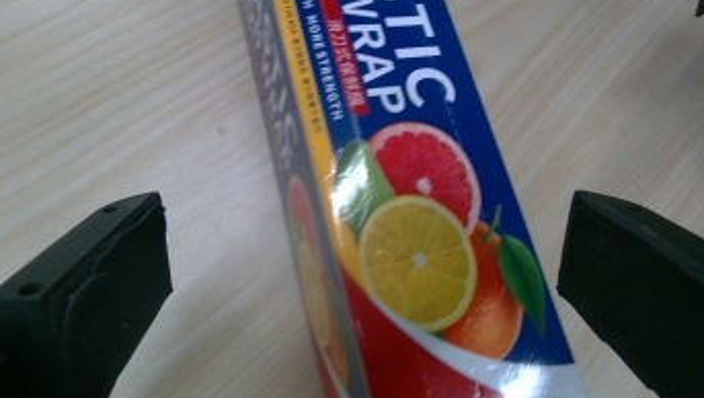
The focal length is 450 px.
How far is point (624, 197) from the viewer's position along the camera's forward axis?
200 mm

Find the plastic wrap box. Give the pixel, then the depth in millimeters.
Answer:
(399,191), 112 millimeters

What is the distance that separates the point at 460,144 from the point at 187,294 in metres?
0.096

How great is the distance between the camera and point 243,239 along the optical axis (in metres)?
0.151

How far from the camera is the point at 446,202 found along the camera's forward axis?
114 mm

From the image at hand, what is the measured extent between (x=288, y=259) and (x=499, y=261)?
0.070 metres

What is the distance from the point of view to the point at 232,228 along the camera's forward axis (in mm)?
151

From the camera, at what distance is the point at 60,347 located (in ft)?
0.194

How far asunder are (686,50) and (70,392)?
0.292 m

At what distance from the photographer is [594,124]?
20.7 cm

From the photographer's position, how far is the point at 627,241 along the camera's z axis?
0.080m

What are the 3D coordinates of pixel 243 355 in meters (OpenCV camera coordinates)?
(-0.035, 0.050, 0.141)

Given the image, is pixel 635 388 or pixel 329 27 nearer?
pixel 329 27

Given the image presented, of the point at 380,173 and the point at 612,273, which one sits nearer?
the point at 612,273

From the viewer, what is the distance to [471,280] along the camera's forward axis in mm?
111

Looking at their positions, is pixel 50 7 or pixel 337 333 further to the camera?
pixel 50 7

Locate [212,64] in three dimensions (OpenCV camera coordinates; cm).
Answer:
(-5.3, -5.1, 16.5)
